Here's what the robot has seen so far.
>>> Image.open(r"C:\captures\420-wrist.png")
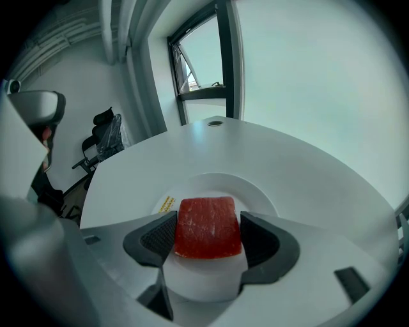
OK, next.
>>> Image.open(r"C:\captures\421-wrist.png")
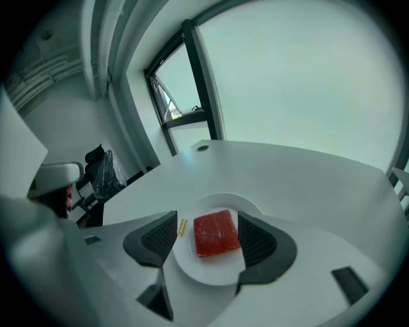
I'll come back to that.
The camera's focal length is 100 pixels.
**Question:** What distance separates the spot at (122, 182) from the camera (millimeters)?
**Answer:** 1053 mm or so.

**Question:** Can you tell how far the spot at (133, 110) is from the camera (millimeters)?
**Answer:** Somewhere near 1084 mm.

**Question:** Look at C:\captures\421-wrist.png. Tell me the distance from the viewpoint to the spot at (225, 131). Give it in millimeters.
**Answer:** I'd say 798 mm.

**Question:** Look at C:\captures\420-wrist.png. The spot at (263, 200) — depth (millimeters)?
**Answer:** The camera is 101 mm from the spot at (263, 200).

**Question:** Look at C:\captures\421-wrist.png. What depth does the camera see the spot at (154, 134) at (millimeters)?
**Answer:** It's about 1198 mm away.

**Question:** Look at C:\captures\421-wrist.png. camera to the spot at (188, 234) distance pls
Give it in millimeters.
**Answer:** It's about 127 mm away.

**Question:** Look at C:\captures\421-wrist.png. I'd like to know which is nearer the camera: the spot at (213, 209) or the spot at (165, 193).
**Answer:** The spot at (213, 209), I think.

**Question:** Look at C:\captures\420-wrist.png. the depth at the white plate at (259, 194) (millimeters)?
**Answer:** I'd say 108 mm.

